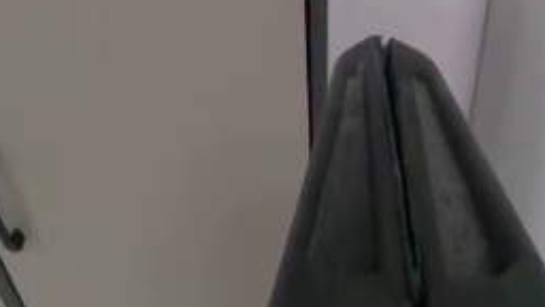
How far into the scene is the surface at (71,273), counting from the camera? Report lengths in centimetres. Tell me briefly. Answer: Roughly 56.7 cm from the viewpoint.
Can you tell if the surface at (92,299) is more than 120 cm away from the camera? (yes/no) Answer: No.
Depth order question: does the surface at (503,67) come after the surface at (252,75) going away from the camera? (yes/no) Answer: Yes.
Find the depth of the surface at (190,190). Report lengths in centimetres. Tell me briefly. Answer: 48.8 cm.
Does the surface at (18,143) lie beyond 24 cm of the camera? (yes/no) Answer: Yes.
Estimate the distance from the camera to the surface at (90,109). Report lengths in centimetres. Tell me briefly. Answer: 44.3 cm, roughly.
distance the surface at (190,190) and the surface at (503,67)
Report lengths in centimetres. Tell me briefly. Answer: approx 32.3 cm
